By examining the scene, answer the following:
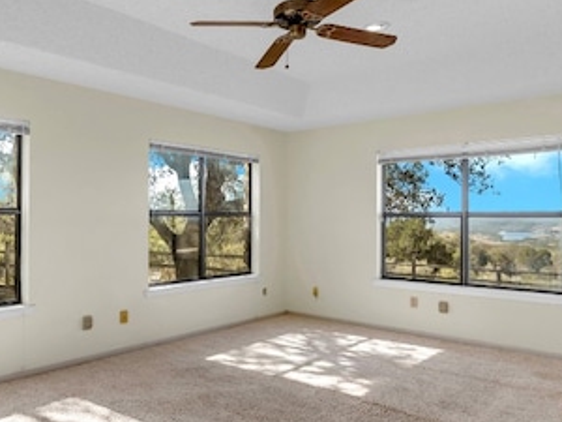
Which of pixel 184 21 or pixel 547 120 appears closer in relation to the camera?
pixel 184 21

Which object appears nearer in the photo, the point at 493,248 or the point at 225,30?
the point at 225,30

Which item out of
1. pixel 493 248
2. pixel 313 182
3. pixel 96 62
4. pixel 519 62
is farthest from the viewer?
pixel 313 182

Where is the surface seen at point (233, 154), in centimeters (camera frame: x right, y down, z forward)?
(-56, -62, 584)

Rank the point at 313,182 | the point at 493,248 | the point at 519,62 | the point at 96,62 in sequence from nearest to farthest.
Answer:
the point at 96,62 < the point at 519,62 < the point at 493,248 < the point at 313,182

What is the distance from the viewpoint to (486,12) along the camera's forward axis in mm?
3762

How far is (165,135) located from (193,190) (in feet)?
2.36

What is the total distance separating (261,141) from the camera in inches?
246

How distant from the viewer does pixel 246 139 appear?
602 centimetres

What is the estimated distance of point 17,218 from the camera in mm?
3824

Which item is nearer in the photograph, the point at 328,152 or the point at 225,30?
the point at 225,30

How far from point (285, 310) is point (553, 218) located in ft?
9.90

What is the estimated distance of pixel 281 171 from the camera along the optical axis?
660 centimetres

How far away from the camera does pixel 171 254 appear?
527 centimetres

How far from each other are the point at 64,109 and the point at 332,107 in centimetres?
272

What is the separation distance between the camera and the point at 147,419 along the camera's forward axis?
10.2ft

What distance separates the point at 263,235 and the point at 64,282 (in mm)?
2686

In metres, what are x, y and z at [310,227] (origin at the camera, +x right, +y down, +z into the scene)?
(0.30, 0.20, 6.46)

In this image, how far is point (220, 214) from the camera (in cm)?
582

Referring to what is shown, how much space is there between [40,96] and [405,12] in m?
2.70

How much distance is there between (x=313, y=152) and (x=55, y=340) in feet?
12.0

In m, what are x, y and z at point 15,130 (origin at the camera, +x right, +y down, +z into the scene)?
(-2.00, -0.61, 3.74)

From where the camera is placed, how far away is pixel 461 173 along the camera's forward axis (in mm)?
5636
